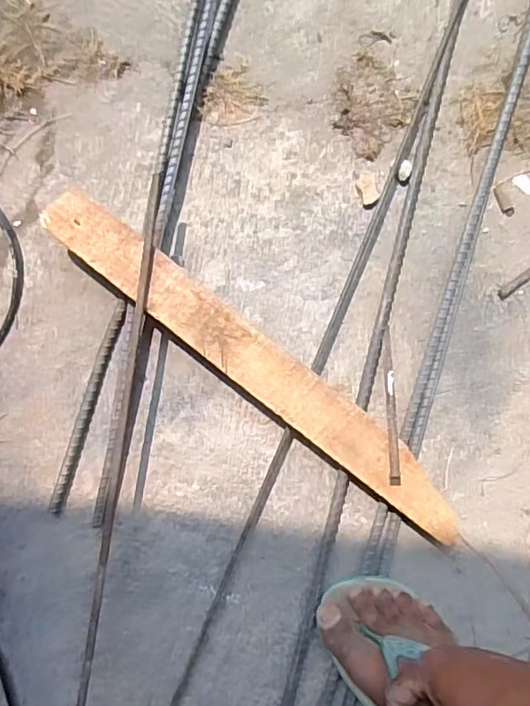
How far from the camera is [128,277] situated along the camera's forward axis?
52.9 cm

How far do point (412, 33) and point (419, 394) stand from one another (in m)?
0.398

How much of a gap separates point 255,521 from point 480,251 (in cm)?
37.1

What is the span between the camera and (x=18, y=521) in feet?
1.884

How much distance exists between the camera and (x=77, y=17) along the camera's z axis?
2.007 feet

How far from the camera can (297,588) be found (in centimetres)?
56.0

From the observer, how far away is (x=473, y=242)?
0.566 metres

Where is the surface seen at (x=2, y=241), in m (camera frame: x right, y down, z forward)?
(-0.287, -0.122, 0.591)

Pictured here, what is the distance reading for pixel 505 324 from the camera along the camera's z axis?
22.46 inches

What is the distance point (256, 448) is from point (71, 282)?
269 mm

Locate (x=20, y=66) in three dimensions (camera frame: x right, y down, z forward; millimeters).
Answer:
(-274, -322, 608)

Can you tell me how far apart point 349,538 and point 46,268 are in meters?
0.434

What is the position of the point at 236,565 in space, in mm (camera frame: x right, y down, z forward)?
(-30, 220, 560)

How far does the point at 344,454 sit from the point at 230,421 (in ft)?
0.418

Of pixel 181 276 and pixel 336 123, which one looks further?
pixel 336 123

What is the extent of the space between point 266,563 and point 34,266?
0.404 metres

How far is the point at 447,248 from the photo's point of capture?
0.579 metres

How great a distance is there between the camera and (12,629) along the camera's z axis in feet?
1.873

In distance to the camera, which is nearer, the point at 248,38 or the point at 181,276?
the point at 181,276

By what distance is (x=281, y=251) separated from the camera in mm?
586
